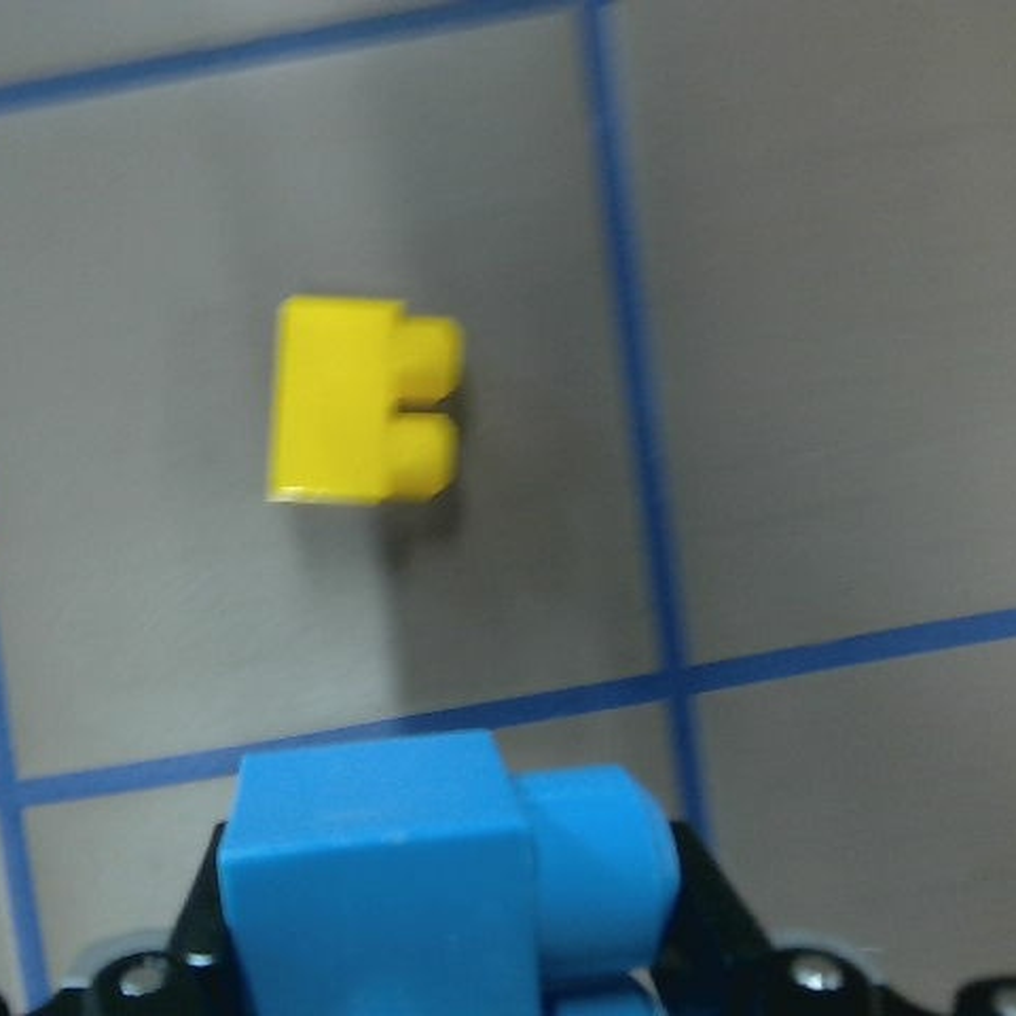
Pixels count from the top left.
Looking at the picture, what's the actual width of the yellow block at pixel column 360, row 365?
4.7 centimetres
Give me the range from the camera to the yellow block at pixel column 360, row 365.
28.9 centimetres
